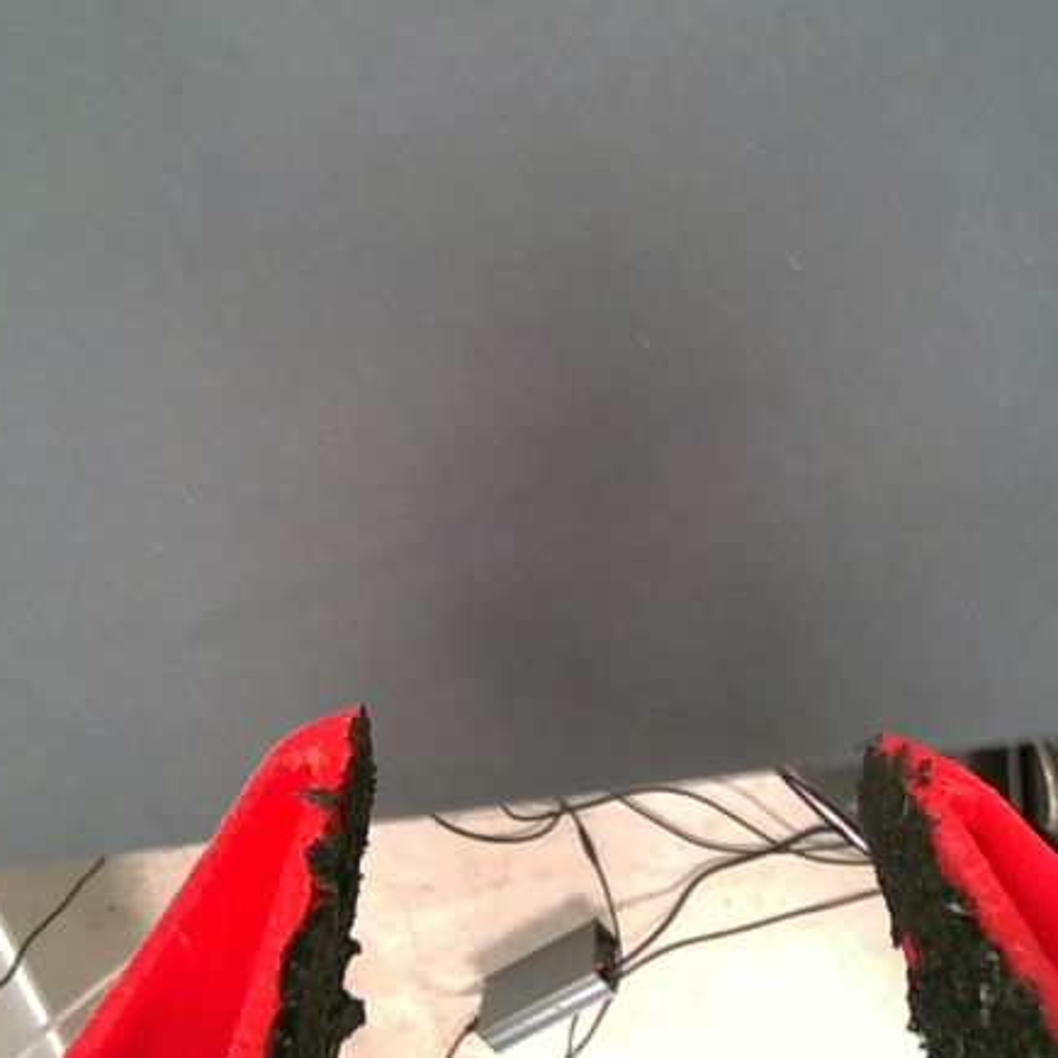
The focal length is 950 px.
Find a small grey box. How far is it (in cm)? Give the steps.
Position in the image: (546, 988)
Edges: (473, 1025), (619, 947)
Size in pixels = √((619 - 473)² + (1025 - 947)²) = 166 px
Actual size ≈ 25.1 cm
Depth = focal length · actual size / size in pixels = 950 · 25.1 / 166 = 143.6 cm
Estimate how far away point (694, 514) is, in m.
0.190
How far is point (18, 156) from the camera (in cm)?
17.5
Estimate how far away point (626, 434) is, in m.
0.186
